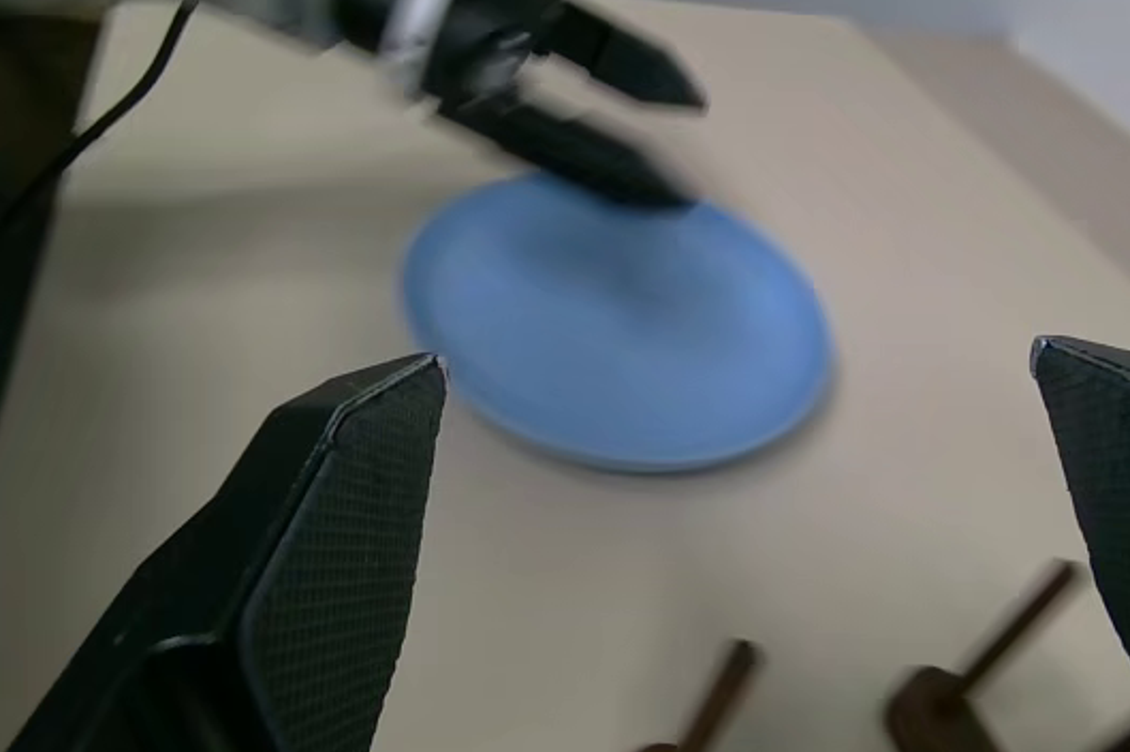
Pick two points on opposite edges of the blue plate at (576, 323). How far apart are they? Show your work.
True span ≈ 18.6 cm
Edge pixels: (405, 294), (830, 366)
Apparent span = √((830 − 405)² + (366 − 294)²) = 431 px
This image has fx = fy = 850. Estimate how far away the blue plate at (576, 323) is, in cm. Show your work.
Distance = focal length × true span ÷ apparent span = 850 × 18.6 ÷ 431 = 36.7 cm
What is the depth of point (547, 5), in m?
0.316
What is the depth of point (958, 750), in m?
0.252
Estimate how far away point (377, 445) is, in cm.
8.0
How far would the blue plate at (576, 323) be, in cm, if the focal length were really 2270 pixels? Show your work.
Distance = focal length × true span ÷ apparent span = 2270 × 18.6 ÷ 431 = 98.0 cm
